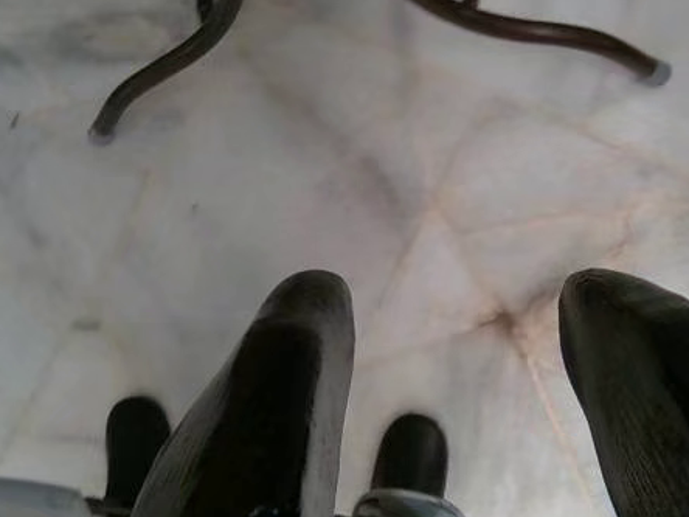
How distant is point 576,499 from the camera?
606 millimetres

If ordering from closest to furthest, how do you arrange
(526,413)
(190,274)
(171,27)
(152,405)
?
(152,405) < (526,413) < (190,274) < (171,27)

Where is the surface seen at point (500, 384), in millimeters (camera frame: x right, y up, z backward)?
(160, -129, -635)

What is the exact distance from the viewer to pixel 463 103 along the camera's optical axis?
2.266 ft

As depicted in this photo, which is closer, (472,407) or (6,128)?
(472,407)

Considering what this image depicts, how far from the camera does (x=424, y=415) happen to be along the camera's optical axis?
0.643m

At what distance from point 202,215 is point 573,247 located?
0.411 meters

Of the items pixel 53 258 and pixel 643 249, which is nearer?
pixel 643 249

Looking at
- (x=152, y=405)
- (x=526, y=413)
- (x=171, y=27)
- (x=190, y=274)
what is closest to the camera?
(x=152, y=405)

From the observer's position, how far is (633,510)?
0.242 ft

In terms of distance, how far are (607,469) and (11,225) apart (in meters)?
0.810

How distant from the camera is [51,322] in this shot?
0.732m

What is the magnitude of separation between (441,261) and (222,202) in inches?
10.12

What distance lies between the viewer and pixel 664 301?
0.259ft

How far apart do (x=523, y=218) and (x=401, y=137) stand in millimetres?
162

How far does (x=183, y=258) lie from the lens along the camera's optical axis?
0.717 metres

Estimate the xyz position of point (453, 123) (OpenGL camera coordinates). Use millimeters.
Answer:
(121, 149, -689)

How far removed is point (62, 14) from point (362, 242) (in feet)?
1.733

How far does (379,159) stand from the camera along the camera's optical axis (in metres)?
0.697

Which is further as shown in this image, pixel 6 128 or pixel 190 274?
pixel 6 128

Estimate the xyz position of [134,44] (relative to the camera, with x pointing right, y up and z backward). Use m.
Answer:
(-0.269, 0.274, -0.814)

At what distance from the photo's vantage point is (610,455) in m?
0.082

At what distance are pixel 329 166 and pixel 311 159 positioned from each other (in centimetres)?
2.4
